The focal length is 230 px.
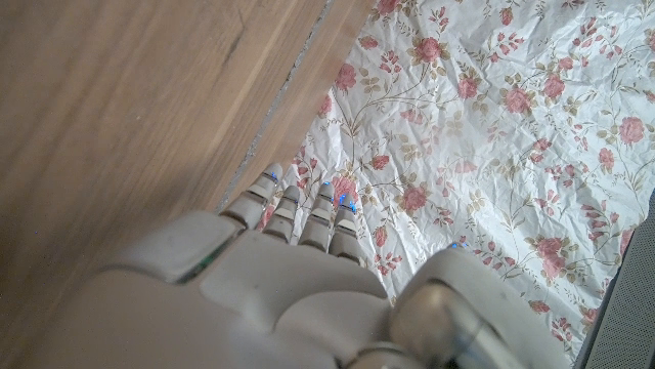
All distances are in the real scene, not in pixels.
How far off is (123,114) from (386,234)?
50.6cm

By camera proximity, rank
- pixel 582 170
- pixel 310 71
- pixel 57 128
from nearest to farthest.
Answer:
pixel 57 128 → pixel 310 71 → pixel 582 170

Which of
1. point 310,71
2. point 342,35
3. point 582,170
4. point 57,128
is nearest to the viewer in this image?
point 57,128

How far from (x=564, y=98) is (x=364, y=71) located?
1.579ft

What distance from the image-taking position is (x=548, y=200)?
0.55 meters

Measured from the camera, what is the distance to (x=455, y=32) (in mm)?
547

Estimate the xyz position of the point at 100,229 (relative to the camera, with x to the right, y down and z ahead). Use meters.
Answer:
(-0.133, 0.019, 0.133)

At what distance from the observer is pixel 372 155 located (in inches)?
21.77

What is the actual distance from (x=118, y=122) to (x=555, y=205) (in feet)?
2.54

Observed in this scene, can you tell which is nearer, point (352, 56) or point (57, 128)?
point (57, 128)

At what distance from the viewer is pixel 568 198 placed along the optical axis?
0.55 m

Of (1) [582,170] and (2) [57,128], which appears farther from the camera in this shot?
(1) [582,170]

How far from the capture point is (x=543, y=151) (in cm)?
54.4

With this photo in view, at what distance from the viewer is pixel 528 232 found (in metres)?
0.56

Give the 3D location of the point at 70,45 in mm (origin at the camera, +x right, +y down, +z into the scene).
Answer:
(-96, -50, 84)

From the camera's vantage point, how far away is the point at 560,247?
55.2 centimetres

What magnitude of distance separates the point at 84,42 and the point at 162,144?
6.5cm

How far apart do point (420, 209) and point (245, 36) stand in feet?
1.61

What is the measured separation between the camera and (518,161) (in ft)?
1.80

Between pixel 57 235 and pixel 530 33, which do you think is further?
pixel 530 33

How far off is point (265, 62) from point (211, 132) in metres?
0.08

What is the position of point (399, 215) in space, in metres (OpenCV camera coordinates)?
(0.164, 0.051, 0.551)

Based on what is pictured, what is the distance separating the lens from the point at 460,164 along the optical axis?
0.55 metres
